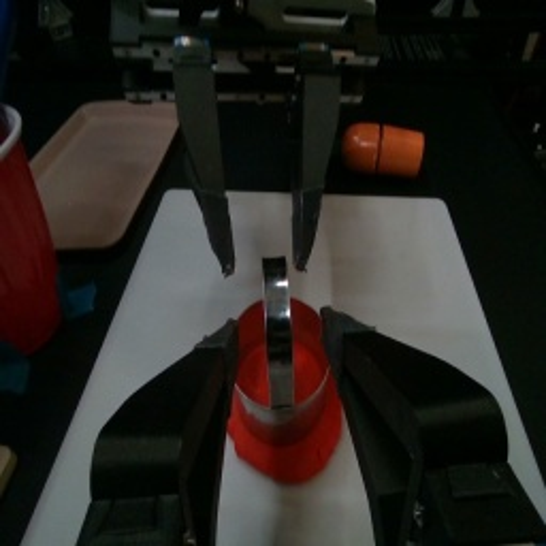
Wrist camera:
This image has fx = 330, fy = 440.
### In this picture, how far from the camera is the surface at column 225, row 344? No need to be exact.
Looks like 0.12 metres.

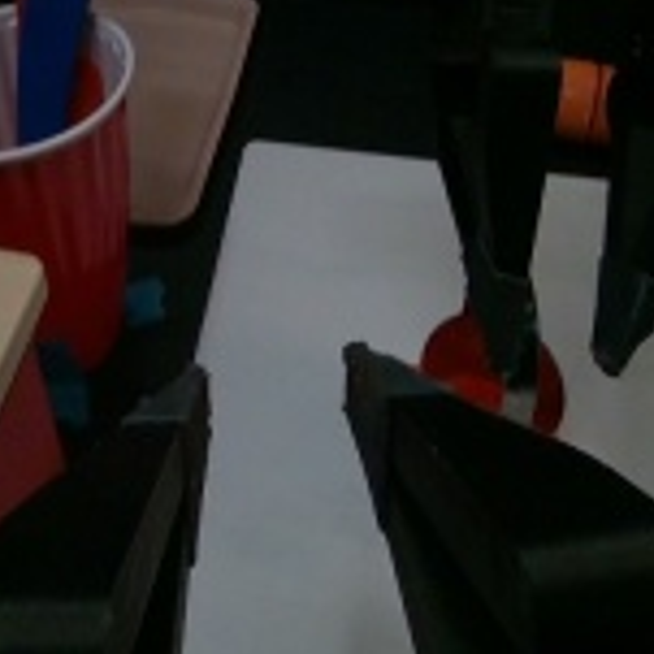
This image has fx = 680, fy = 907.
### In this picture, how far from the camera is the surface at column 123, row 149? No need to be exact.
Looks like 0.28 metres.

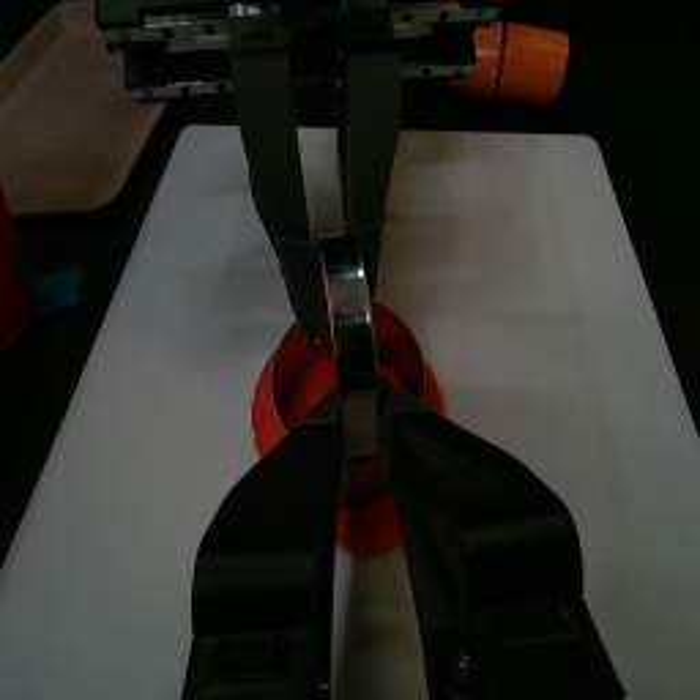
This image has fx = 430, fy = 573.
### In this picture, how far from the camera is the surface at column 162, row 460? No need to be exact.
Looks like 0.18 metres.

